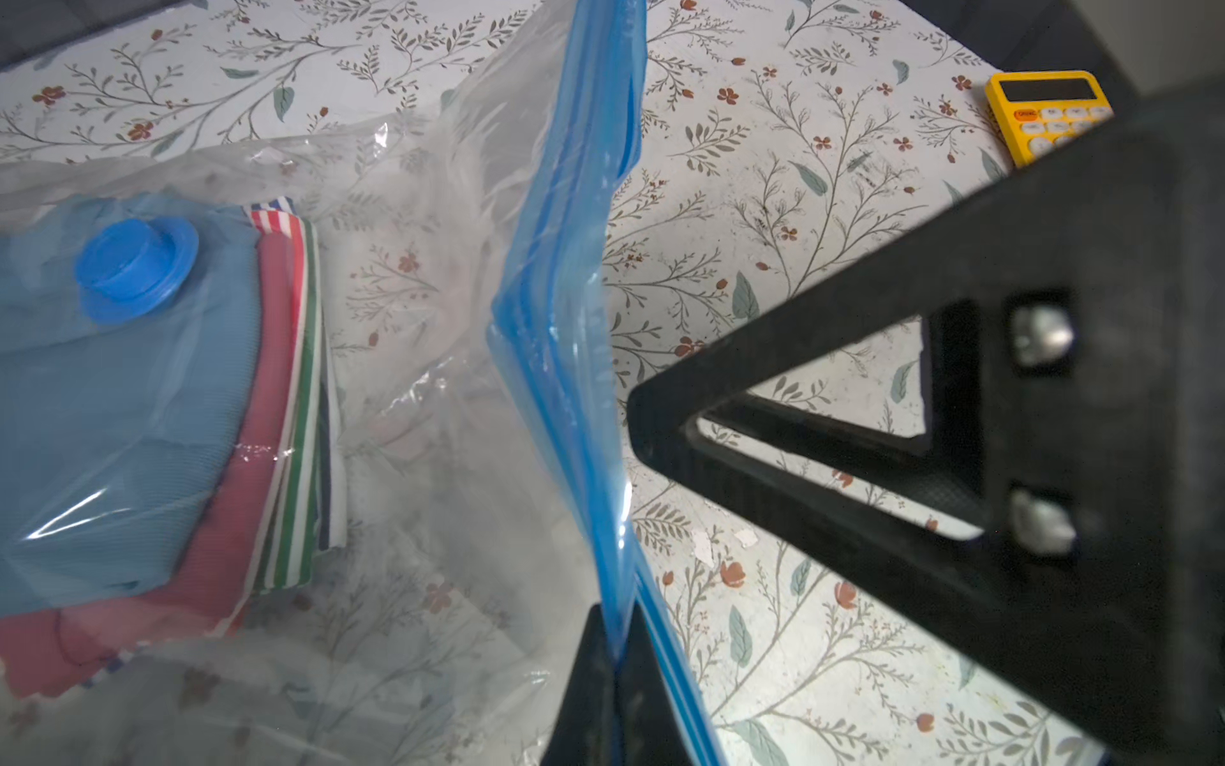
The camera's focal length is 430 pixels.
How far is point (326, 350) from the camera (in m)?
0.236
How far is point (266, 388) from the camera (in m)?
0.197
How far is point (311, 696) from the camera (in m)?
0.188
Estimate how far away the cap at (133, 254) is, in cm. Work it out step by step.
Physical span ≈ 4.1 cm
Edge pixels: (121, 221), (154, 308)
Apparent span = √((154 − 121)² + (308 − 221)²) = 93 px
Depth = focal length × physical span / apparent span = 430 × 4.1 / 93 = 19.0 cm
